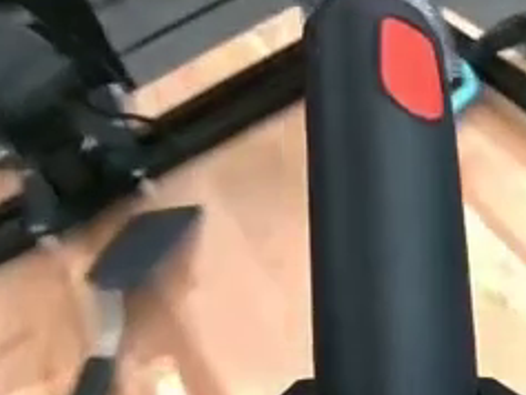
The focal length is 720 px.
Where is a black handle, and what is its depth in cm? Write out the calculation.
Pixel: (396, 369)
Edge pixels: (314, 334), (472, 330)
Size in pixels = √((472 - 314)² + (334 - 330)²) = 158 px
Actual size ≈ 2.1 cm
Depth = focal length · actual size / size in pixels = 720 · 2.1 / 158 = 9.6 cm
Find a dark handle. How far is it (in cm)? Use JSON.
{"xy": [94, 380], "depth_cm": 53.8}
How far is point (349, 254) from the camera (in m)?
0.096
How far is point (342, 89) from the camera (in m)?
0.105
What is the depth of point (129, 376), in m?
0.547
